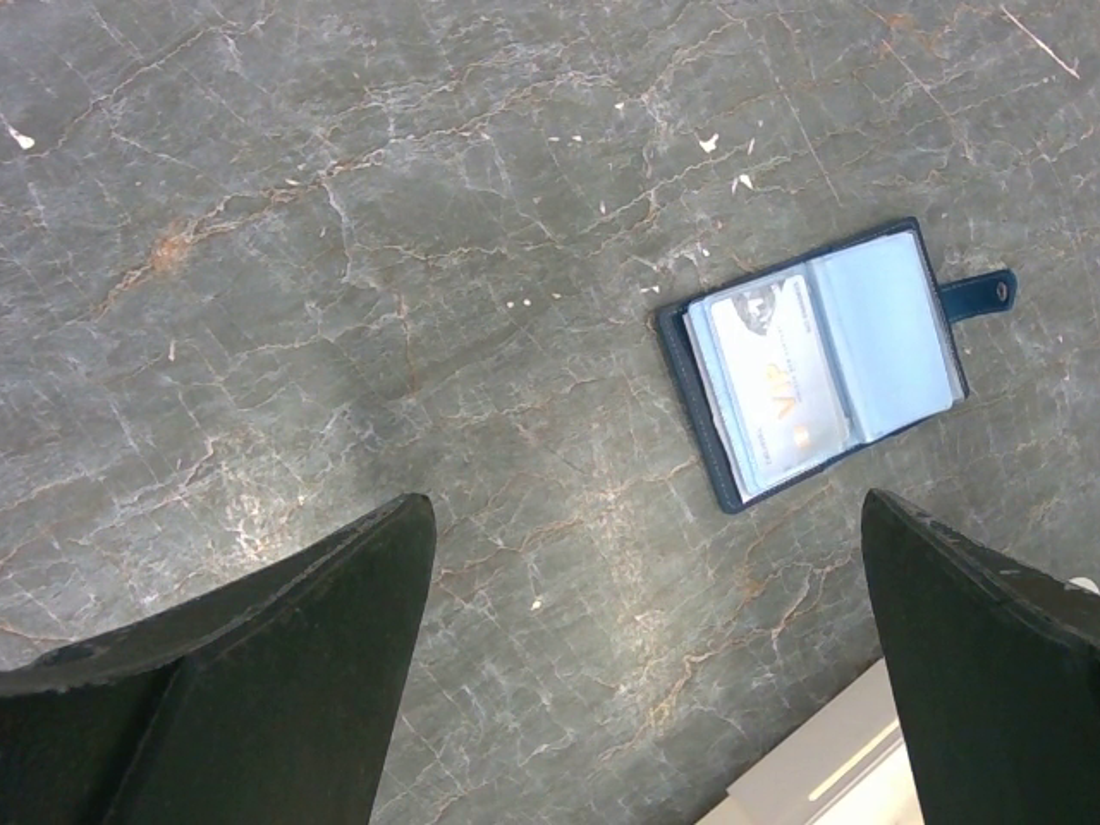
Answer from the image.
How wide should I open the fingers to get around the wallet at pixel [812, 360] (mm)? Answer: 100
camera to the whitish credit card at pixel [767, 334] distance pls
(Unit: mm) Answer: 353
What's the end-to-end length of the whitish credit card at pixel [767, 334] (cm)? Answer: 9.1
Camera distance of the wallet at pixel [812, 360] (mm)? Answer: 363
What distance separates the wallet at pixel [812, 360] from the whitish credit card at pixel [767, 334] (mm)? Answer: 28
